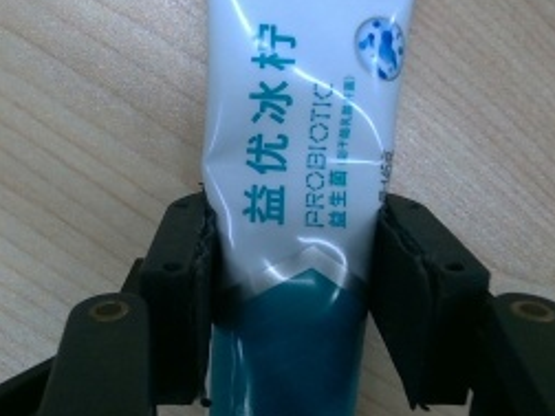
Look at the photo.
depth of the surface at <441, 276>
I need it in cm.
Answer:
Roughly 7.1 cm
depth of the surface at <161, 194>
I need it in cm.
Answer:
Roughly 10.8 cm
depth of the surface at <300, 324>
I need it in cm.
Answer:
Roughly 8.2 cm
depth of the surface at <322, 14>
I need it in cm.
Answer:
Roughly 8.0 cm
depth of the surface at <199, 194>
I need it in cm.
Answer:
Roughly 9.9 cm
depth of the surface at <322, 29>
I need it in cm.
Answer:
Roughly 8.0 cm
